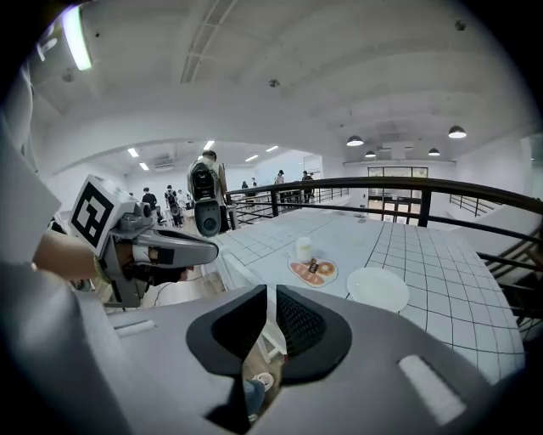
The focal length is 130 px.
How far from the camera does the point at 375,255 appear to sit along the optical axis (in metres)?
0.35

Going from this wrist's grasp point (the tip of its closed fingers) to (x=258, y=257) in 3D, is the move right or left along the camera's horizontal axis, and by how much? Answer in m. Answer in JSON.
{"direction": "left", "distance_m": 0.041}

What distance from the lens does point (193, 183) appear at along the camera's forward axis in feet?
3.91

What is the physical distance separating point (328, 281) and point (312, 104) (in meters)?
4.26

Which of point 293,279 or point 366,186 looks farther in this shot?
point 366,186

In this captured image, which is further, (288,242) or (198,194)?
(198,194)

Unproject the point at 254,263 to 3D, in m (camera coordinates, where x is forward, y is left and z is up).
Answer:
(0.411, 0.056, -0.144)

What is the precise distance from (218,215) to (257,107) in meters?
2.60

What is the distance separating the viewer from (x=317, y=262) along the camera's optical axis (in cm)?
37.6

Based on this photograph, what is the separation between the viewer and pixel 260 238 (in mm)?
614

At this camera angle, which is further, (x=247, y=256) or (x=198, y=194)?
(x=198, y=194)

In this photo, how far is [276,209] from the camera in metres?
1.55

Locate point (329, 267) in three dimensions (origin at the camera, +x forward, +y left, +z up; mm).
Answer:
(345, -170, -137)

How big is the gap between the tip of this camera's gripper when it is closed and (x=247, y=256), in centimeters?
37.7

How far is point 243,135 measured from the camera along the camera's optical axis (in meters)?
2.35

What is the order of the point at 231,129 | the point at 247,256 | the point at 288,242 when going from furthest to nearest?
the point at 231,129 > the point at 288,242 > the point at 247,256

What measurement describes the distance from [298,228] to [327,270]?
1.241 feet

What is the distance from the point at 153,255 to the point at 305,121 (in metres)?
4.27

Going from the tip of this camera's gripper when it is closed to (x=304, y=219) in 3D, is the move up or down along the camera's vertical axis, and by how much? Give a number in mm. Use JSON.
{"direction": "up", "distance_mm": 58}

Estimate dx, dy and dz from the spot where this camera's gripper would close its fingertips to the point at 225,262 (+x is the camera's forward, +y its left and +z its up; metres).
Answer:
(0.204, 0.112, -0.056)

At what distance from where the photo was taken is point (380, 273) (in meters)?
0.27

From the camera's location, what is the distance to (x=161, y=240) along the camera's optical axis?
0.376 feet

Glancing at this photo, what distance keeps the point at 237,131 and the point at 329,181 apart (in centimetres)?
231.6

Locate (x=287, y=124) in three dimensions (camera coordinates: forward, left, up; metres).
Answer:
(2.809, -0.394, 2.444)

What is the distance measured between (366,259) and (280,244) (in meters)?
0.32

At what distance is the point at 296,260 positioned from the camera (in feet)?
1.33

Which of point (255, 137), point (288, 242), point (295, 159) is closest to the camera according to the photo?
point (288, 242)
